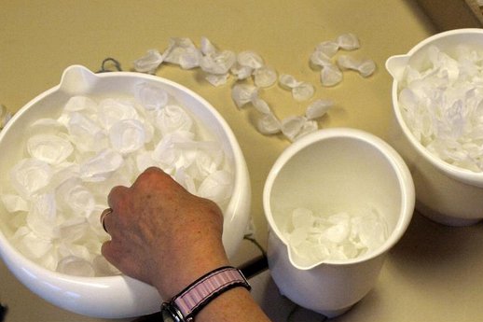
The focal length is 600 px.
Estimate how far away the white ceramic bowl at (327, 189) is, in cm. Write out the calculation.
Edge pixels: (337, 127), (337, 315)
Physical span ~ 18.4 cm
Span in pixels = 315 - 127 = 188 px
Depth = focal length * physical span / span in pixels = 600 * 18.4 / 188 = 58.7 cm
